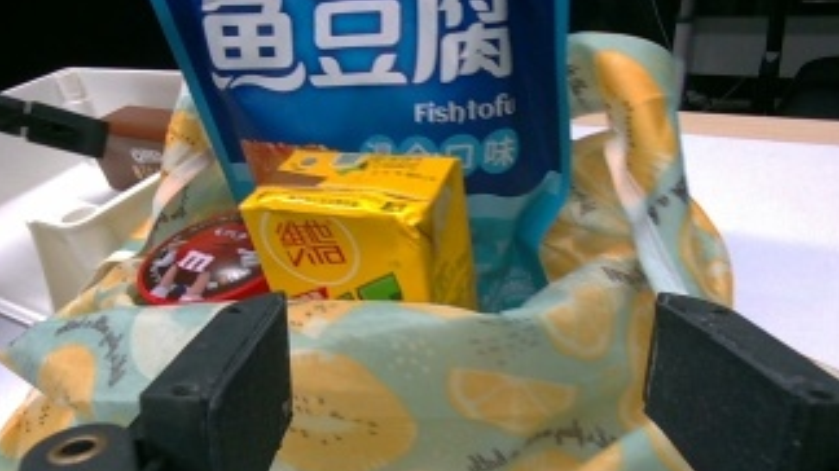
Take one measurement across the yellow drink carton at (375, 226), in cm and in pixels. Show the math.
True span ≈ 7.3 cm
Opposite edges: (243, 218), (466, 232)
Span in pixels = √((466 − 243)² + (232 − 218)²) = 223 px
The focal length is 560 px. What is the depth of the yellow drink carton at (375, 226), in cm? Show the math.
Depth = focal length × true span ÷ span in pixels = 560 × 7.3 ÷ 223 = 18.3 cm
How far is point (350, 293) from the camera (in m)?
0.187
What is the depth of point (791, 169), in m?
0.355
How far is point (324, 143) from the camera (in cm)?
21.2
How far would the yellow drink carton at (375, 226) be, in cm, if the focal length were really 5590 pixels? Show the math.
Depth = focal length × true span ÷ span in pixels = 5590 × 7.3 ÷ 223 = 183.0 cm
